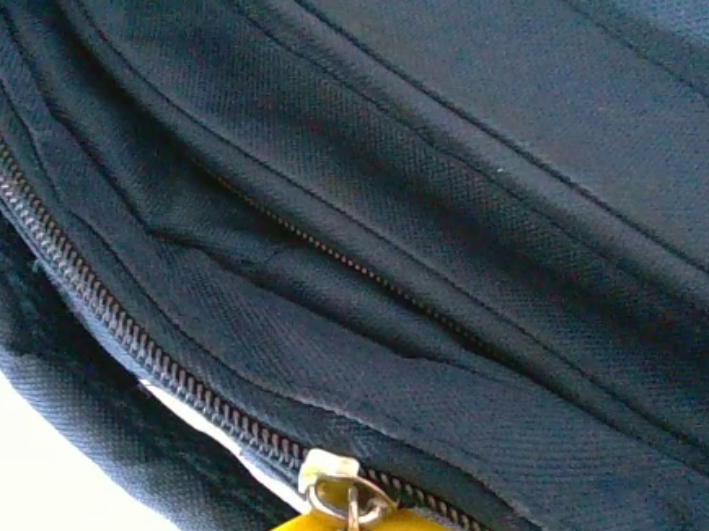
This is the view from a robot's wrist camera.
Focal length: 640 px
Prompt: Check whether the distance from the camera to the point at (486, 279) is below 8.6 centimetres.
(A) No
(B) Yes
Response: A

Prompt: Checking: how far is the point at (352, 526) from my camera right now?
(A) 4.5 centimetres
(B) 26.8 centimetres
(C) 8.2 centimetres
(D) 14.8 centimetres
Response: C

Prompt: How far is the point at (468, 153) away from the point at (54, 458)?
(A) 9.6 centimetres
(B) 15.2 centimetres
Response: B

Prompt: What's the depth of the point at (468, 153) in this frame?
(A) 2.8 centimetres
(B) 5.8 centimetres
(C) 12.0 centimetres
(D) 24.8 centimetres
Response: C

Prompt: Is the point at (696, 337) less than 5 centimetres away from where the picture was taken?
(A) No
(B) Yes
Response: A

